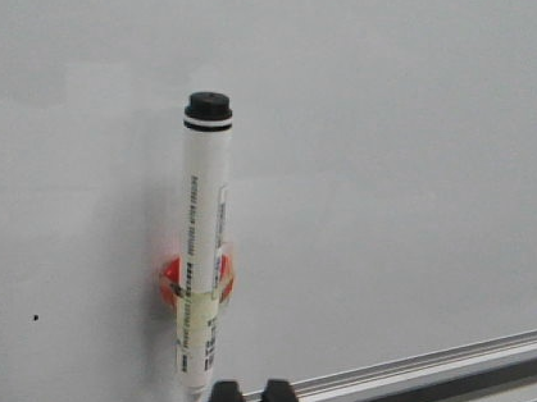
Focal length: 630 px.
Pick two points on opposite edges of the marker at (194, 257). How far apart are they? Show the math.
Physical size ≈ 1.4 cm
Edges: (180, 257), (221, 259)
Apparent size = sqrt((221 - 180)^2 + (259 - 257)^2) = 41 px
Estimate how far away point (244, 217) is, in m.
0.25
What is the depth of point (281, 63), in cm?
22.4
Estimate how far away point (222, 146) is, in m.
0.20
